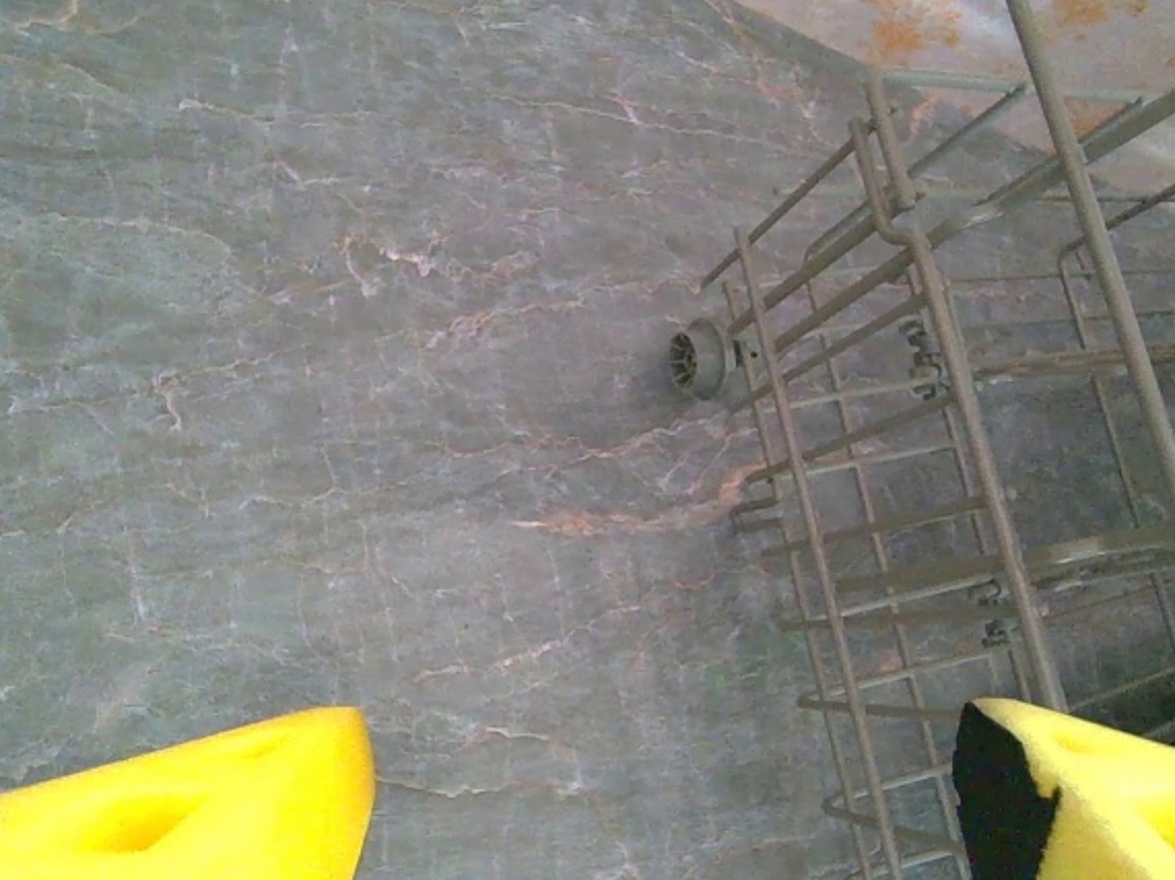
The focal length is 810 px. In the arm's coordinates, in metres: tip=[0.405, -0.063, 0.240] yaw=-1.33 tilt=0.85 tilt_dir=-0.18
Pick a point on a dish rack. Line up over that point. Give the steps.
Dish rack: pixel (955, 361)
Going straight down, the gripper lands at: (400, 717)
Gap right in the image ~ 0.111 m
Gap up in the image ~ 0.089 m
Image right, in the arm's axes = (cos(yaw), sin(yaw)) = (cos(-1.33), sin(-1.33)) = (0.238, -0.971)
Image up, in the arm's axes = (-sin(yaw), cos(yaw)) = (0.971, 0.238)
Move = gap right * image right + gap up * image up = 0.111 * (0.238, -0.971) + 0.089 * (0.971, 0.238) = (0.113, -0.087) m
Goal = tip + move = (0.405, -0.063) + (0.113, -0.087) = (0.518, -0.150) m
Length of the move = sqrt(0.113**2 + (-0.087)**2) = 0.143 m
Lined up to begin with (within 0.02 m)? 0.143 >= 0.02, so no
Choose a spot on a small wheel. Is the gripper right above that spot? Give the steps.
Small wheel: pixel (703, 351)
Going straight down, the gripper lands at: (400, 717)
Gap right in the image ~ 0.105 m
Gap up in the image ~ 0.143 m
Image right, in the arm's axes = (cos(yaw), sin(yaw)) = (cos(-1.33), sin(-1.33)) = (0.238, -0.971)
Image up, in the arm's axes = (-sin(yaw), cos(yaw)) = (0.971, 0.238)
Move = gap right * image right + gap up * image up = 0.105 * (0.238, -0.971) + 0.143 * (0.971, 0.238) = (0.164, -0.068) m
Goal = tip + move = (0.405, -0.063) + (0.164, -0.068) = (0.569, -0.131) m
Length of the move = sqrt(0.164**2 + (-0.068)**2) = 0.178 m
Lined up (within 0.02 m)? 0.178 >= 0.02, so no
